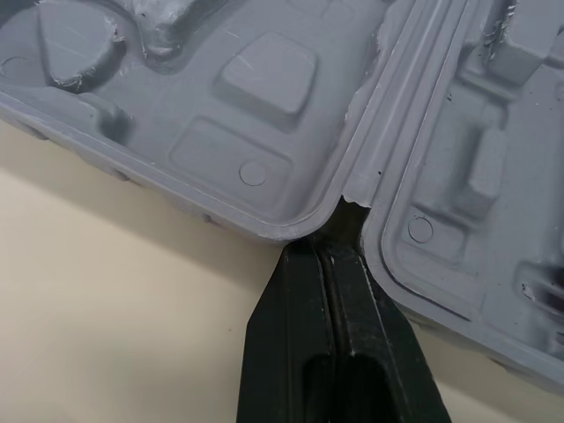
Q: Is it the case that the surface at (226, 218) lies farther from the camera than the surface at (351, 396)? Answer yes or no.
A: yes
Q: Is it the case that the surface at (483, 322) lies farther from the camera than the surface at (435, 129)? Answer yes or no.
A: no
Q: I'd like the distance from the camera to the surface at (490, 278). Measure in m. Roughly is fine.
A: 0.09 meters
